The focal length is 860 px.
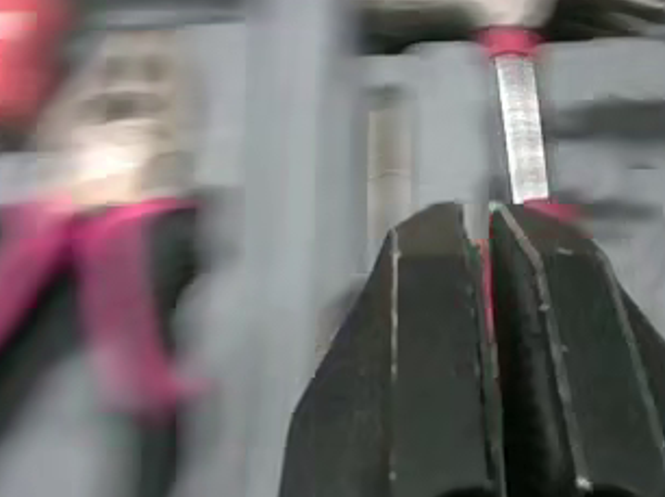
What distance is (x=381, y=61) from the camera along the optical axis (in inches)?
8.58

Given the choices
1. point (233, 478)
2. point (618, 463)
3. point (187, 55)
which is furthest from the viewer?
point (187, 55)

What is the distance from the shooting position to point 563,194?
0.618 ft

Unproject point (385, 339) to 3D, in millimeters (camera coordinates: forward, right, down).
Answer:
(69, 4, 7)

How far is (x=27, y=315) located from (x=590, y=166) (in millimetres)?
126

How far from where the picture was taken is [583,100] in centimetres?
19.8

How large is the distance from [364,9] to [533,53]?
0.045 metres

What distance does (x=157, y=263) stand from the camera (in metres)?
0.183

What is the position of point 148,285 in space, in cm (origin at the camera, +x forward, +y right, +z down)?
(18.0, -3.7, 0.7)

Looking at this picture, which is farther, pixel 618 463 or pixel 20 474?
pixel 20 474

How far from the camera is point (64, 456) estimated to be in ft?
0.554

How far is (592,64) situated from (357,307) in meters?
0.151

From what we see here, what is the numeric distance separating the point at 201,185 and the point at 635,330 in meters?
0.140

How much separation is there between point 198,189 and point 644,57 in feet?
0.367

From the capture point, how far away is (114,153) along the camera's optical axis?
0.201 metres

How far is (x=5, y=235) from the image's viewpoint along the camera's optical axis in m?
0.193

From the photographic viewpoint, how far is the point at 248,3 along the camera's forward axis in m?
0.231

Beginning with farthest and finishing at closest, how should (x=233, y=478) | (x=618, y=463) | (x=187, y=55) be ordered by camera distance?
(x=187, y=55)
(x=233, y=478)
(x=618, y=463)

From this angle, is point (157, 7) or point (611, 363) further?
point (157, 7)

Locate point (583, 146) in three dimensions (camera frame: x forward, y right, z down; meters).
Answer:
(0.196, 0.059, -0.024)

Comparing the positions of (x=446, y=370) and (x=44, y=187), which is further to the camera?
(x=44, y=187)

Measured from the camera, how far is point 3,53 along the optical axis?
211mm

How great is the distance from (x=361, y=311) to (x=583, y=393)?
0.84 inches
